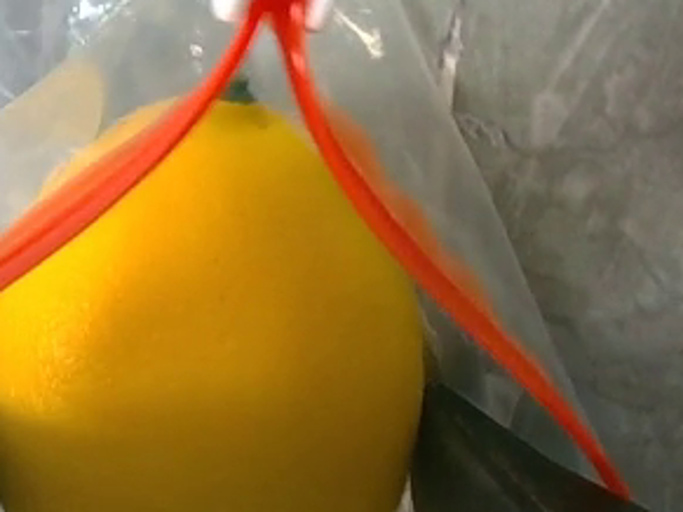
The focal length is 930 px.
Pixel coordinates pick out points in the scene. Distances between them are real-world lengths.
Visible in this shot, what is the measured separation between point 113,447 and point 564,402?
0.203 feet

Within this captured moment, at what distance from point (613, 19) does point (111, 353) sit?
74mm

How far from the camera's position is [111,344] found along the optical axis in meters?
0.12

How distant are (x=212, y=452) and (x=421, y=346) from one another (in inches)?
1.34

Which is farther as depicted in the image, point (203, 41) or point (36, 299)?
point (203, 41)

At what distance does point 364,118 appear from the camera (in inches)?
5.61

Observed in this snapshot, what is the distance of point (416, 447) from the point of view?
14.4 cm

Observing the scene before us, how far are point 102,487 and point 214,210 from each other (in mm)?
39

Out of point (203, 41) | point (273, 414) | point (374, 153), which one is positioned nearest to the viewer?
point (273, 414)

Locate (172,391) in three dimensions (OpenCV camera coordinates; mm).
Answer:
(-22, 17, 116)

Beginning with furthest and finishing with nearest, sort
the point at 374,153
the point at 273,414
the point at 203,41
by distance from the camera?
the point at 203,41 > the point at 374,153 > the point at 273,414

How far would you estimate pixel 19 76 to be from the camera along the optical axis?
217 mm

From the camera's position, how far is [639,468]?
0.432ft

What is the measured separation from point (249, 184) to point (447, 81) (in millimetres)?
34

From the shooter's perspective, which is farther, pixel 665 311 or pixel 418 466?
pixel 418 466

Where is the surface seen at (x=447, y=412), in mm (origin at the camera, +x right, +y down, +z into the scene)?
(14, 22, 131)

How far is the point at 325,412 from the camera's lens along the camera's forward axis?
120 mm

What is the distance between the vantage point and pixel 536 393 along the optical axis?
0.13 meters

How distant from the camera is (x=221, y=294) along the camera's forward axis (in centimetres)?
11.7

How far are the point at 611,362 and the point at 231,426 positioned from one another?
0.173 feet

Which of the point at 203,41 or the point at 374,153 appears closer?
the point at 374,153

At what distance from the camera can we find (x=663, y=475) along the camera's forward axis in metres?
0.13

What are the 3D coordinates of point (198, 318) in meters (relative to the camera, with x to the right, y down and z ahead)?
(-0.018, 0.008, 0.117)
